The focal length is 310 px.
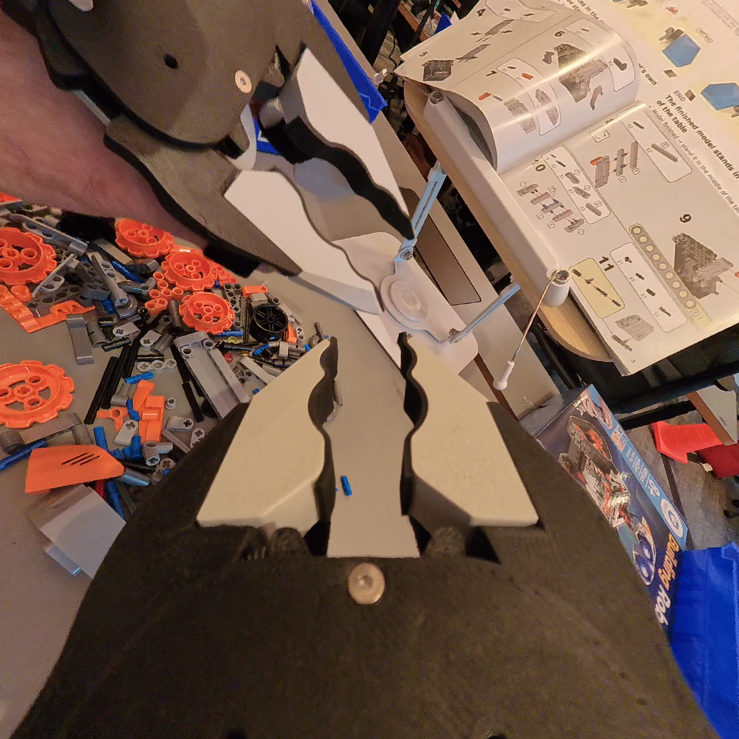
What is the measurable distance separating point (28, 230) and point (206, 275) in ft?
0.356

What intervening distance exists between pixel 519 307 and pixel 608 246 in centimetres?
231.5

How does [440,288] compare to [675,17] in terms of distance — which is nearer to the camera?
[675,17]

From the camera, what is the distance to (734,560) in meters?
0.338

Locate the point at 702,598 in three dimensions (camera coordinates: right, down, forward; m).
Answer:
(0.343, 0.236, 0.319)

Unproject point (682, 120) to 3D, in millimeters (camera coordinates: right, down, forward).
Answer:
(244, -194, 242)

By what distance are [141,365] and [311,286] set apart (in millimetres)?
151

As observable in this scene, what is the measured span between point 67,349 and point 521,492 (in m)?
0.269

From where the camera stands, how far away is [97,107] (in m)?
0.095

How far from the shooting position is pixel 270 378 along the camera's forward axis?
0.846 ft

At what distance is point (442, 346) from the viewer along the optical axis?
1.340ft

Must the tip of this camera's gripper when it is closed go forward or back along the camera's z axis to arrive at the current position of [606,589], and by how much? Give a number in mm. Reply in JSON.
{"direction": "back", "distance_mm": 100}

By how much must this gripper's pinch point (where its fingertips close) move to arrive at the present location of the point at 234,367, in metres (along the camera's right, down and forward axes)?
(-0.111, 0.013, 0.101)

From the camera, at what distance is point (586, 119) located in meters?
0.245

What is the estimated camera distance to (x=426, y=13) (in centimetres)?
160.6

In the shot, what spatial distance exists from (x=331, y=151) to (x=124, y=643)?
17.6 centimetres

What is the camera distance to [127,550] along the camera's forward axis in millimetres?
57

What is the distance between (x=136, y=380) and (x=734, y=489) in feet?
15.528

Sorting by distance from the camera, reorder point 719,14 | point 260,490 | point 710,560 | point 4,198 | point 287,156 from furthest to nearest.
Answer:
point 710,560 > point 719,14 > point 4,198 > point 287,156 > point 260,490

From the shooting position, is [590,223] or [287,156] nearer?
[287,156]

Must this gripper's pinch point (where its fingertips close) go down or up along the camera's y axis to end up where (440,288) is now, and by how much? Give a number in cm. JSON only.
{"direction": "up", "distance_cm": 11.0}

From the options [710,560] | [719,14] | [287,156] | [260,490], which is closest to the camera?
[260,490]

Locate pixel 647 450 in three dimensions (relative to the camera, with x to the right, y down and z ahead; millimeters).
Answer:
(2153, 624, 2400)

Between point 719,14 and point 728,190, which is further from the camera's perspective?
point 719,14

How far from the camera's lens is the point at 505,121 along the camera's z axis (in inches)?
9.17

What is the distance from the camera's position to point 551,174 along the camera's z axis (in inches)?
9.68

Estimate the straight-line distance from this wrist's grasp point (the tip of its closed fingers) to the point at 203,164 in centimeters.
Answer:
9.3
